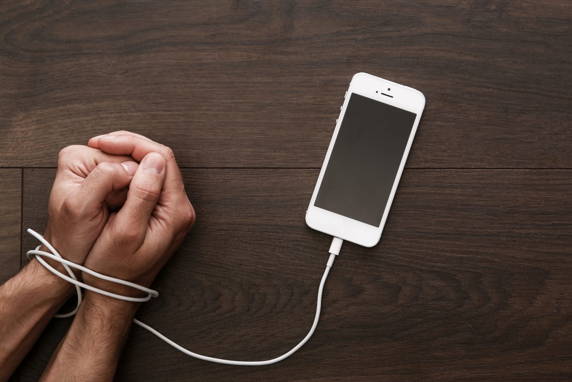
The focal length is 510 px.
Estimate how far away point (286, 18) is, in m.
0.386
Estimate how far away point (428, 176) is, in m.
0.385
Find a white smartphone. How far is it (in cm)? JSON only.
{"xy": [364, 158], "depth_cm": 38.3}
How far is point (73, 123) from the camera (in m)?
0.390
